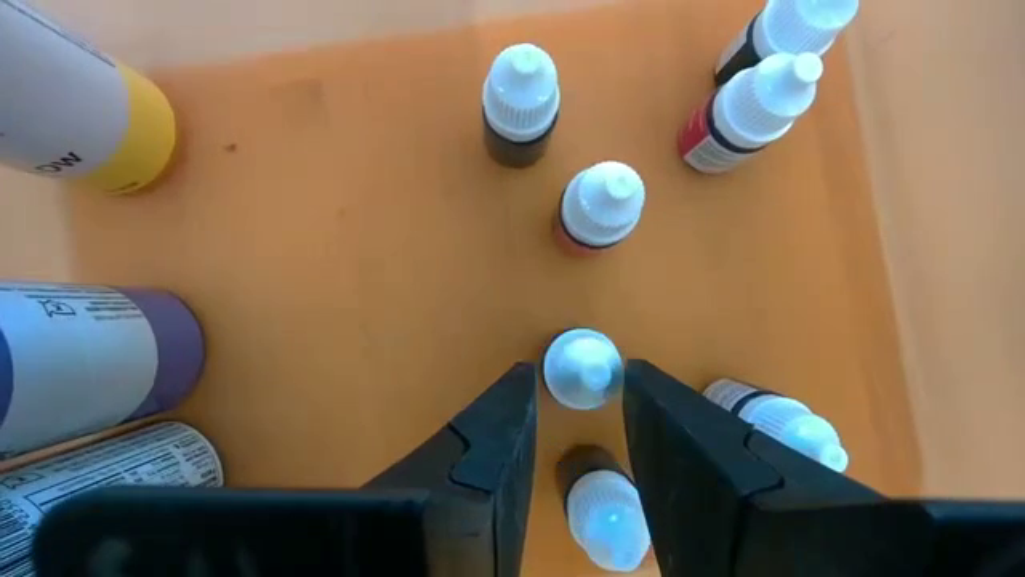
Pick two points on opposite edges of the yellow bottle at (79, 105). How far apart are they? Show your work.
Actual size ≈ 3.1 cm
Opposite edges: (62, 177), (94, 49)
Size in pixels = √((94 − 62)² + (177 − 49)²) = 132 px
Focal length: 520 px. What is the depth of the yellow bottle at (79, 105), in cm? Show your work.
Depth = focal length × actual size / size in pixels = 520 × 3.1 / 132 = 12.2 cm
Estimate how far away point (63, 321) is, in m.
0.101
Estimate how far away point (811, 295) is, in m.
0.151
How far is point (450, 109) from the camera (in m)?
0.148
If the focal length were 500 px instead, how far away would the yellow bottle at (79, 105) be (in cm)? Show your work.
Depth = focal length × actual size / size in pixels = 500 × 3.1 / 132 = 11.7 cm
